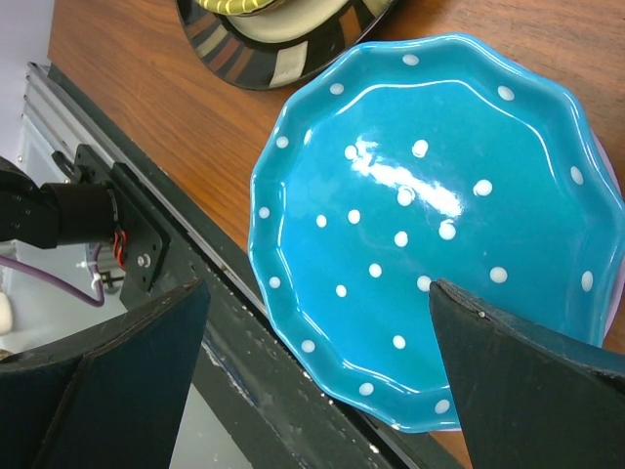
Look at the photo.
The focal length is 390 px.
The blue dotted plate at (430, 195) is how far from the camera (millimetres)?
Its depth is about 191 mm.
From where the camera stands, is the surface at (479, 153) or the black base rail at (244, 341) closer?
It looks like the surface at (479, 153) is nearer.
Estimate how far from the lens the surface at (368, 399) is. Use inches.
Around 8.4 in.
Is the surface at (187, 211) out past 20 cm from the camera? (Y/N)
Y
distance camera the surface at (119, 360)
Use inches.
Somewhere near 3.4 in.
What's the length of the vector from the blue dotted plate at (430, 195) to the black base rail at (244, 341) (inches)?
It's about 7.9 in.
